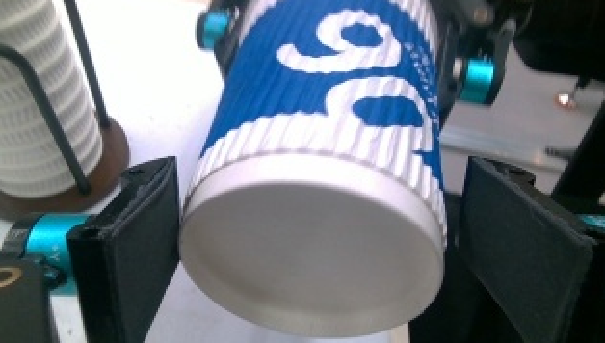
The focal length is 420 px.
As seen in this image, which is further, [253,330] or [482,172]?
[253,330]

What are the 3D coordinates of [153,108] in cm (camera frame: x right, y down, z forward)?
(-12.8, -5.4, 35.4)

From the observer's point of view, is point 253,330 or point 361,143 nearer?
point 361,143

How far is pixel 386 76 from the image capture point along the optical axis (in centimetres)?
8.8

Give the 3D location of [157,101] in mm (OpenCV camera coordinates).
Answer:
(-127, -61, 361)

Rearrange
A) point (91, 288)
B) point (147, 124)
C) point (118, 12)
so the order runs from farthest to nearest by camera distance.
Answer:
point (118, 12) → point (147, 124) → point (91, 288)

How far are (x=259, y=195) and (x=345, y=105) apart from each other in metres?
0.02

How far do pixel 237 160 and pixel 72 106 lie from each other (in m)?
0.22

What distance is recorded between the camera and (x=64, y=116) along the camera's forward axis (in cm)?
24.1

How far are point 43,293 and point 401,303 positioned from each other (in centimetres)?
6.6

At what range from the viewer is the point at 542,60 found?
14.98 inches

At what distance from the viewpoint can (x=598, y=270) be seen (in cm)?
6.7

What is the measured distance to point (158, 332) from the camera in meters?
0.23

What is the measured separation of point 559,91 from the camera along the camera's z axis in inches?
64.41

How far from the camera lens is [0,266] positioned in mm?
63

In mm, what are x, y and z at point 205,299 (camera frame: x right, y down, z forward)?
(-59, 78, 250)

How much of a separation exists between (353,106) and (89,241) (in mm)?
52

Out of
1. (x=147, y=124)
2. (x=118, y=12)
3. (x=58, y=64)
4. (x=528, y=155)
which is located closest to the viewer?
(x=58, y=64)

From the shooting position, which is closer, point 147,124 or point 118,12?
point 147,124

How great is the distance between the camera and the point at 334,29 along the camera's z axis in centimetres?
9.5

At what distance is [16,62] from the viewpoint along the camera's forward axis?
7.69 inches

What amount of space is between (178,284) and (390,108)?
0.699 feet

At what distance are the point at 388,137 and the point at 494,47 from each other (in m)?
0.10
